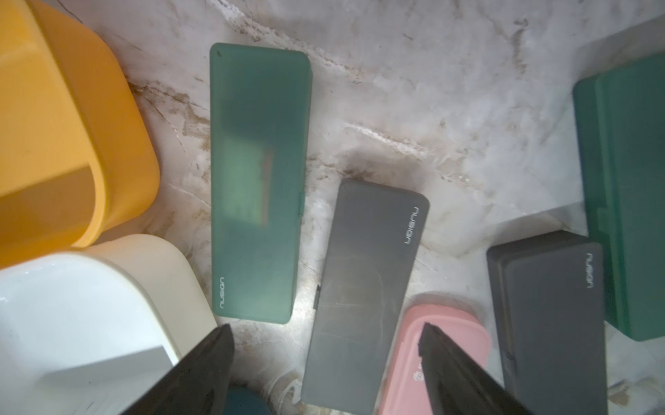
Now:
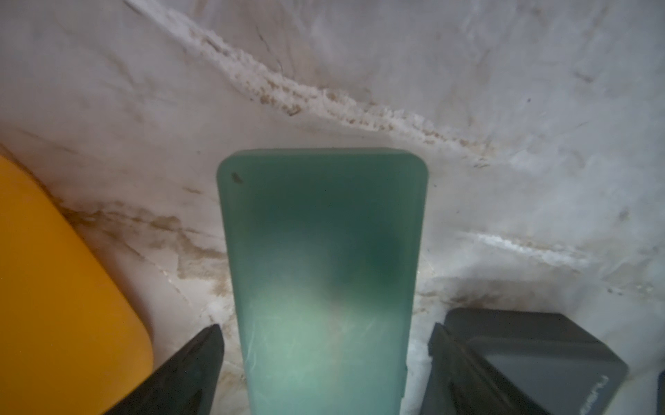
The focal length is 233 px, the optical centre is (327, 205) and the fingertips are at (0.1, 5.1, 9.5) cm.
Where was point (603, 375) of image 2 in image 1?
[416, 207]
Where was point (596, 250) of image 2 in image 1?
[429, 146]
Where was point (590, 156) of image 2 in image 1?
[417, 83]
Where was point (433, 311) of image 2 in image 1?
[332, 178]
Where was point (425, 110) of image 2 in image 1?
[325, 46]
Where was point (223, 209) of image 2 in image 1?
[211, 83]
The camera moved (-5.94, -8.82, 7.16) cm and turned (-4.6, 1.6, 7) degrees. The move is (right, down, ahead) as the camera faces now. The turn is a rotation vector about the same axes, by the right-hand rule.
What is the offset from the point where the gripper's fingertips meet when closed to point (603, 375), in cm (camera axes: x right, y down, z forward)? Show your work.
In image 1: (416, 207)
Lens distortion: small
Corrected for the turn = (416, 207) rotated by (4.6, -1.6, -7) degrees = (407, 178)
Parallax in y = 178 - 375 = -197 px
Pixels from centre = 178 - 205 = -27 px
Depth = (focal length × move down - pixels from centre × move ahead) / parallax = (233 × (-8.82) - (-27) × 7.16) / (-197) = (-2055.06 - (-193.32)) / (-197) = -1861.74 / (-197) = 9.5 cm
Right of the camera ≈ 11.3 cm
Down from the camera ≈ 6.5 cm
Offset = (right, down, depth) - fingertips = (11.3, 6.5, 9.5) - (0.1, 5.1, 9.5) = (11.2, 1.4, 0.0) cm
Between the fingers? no
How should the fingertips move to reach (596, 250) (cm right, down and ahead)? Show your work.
In image 1: (429, 146)
Lens distortion: small
Corrected for the turn = (429, 146) rotated by (4.6, -1.6, -7) degrees = (415, 115)
Parallax in x = 415 - 596 = -181 px
Pixels from centre = 415 - 327 = 88 px
Depth = (focal length × move right - pixels from centre × move ahead) / parallax = (233 × (-5.94) - 88 × 7.16) / (-181) = (-1384.02 - 630.08) / (-181) = -2014.1 / (-181) = 11.1 cm
Right of the camera ≈ 12.9 cm
Down from the camera ≈ 2.0 cm
Offset = (right, down, depth) - fingertips = (12.9, 2.0, 11.1) - (0.1, 5.1, 9.5) = (12.8, -3.1, 1.6) cm
Between the fingers? no
